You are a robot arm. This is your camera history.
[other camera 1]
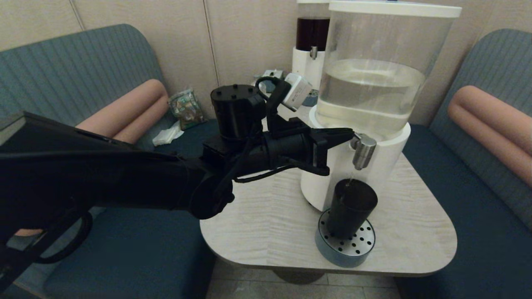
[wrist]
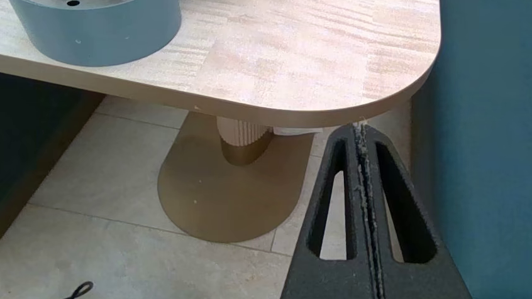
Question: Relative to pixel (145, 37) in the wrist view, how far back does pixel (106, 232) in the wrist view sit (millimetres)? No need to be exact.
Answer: 719 millimetres.

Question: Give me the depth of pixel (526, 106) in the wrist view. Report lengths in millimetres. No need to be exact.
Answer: 725 millimetres.

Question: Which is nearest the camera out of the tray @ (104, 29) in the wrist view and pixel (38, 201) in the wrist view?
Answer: The tray @ (104, 29) in the wrist view.

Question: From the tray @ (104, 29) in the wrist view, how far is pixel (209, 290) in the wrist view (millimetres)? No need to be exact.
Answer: 769 millimetres.

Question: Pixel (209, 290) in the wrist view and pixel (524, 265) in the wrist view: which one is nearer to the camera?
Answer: Pixel (524, 265) in the wrist view.

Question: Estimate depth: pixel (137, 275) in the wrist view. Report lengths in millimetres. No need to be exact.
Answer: 971 millimetres.

